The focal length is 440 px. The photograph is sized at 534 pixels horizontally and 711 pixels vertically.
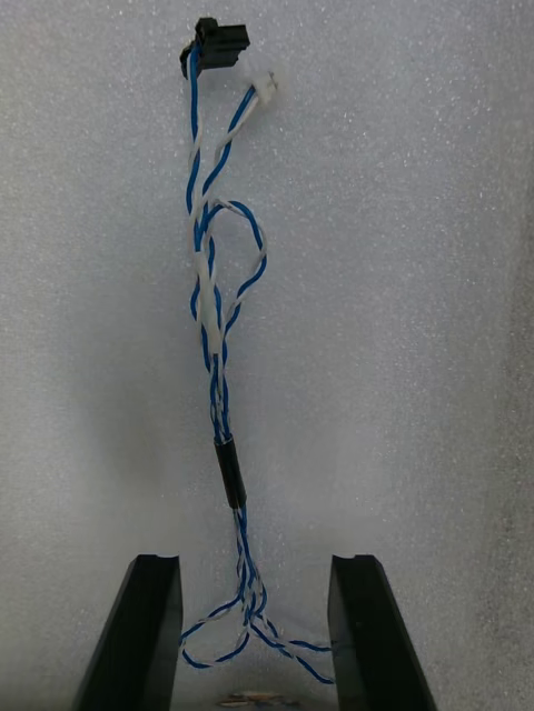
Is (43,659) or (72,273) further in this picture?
(43,659)

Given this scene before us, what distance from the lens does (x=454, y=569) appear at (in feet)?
0.44

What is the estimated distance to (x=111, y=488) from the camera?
0.12 meters

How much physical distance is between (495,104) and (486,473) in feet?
0.31

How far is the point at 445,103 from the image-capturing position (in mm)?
92

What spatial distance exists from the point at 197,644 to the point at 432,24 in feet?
0.59

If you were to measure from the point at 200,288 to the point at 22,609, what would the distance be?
0.385 ft

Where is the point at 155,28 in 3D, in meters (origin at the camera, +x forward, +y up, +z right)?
(0.085, 0.064, -0.020)

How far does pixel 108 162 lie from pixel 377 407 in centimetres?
8.7

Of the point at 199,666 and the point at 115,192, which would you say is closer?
the point at 115,192

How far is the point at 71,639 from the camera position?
0.461 feet

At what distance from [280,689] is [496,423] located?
0.11 metres

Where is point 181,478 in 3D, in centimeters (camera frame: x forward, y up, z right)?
(12.1, -3.4, -2.1)

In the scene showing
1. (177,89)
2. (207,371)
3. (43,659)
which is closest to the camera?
(177,89)

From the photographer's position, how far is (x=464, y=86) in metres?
0.09

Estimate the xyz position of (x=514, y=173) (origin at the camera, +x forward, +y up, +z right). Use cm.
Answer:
(9.7, 4.1, 5.7)

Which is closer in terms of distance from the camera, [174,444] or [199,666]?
[174,444]

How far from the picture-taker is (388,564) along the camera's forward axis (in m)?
0.13

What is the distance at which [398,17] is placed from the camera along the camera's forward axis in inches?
3.39

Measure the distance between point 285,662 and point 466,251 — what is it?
0.14m

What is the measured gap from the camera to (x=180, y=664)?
14.5 centimetres

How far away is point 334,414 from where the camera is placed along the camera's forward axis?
4.54 inches

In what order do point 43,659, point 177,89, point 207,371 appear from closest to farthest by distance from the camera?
point 177,89 < point 207,371 < point 43,659
